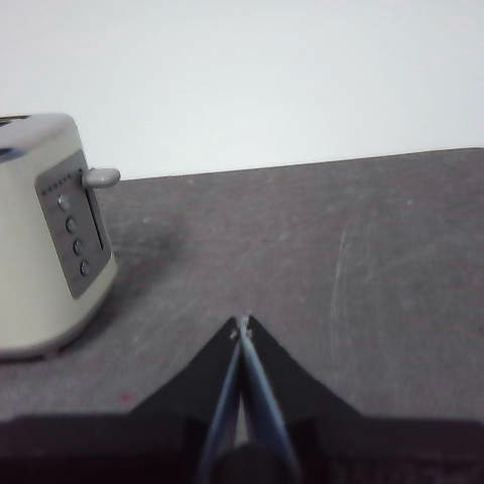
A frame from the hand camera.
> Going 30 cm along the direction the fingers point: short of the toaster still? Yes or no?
no
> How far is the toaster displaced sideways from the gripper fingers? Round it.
Roughly 17 cm left.
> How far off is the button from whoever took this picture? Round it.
It's about 38 cm away.
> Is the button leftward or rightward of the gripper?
Confirmed: left.
